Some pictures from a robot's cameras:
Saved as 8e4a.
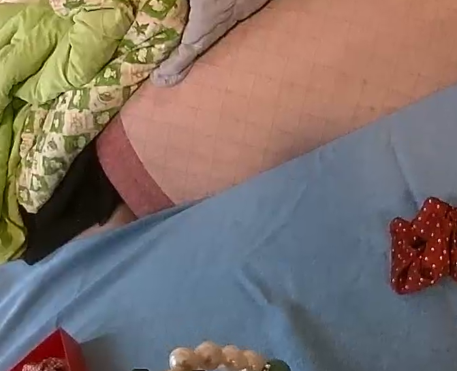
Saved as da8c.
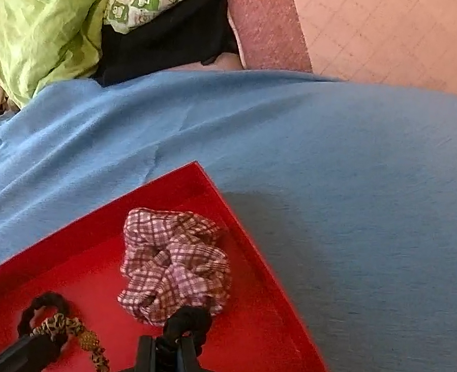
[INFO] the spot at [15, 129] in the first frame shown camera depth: 28.6 in
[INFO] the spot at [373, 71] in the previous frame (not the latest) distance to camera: 20.1 in
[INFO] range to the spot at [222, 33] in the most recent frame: 18.3 in
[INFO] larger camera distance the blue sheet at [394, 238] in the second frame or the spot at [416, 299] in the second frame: The blue sheet at [394, 238] in the second frame
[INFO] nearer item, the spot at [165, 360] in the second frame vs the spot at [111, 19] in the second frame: The spot at [165, 360] in the second frame
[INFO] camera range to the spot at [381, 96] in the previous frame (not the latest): 20.5 in
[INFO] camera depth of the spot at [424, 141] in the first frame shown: 16.3 in
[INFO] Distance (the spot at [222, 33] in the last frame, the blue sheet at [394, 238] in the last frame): 15.7 in
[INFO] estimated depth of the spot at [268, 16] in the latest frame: 15.5 in
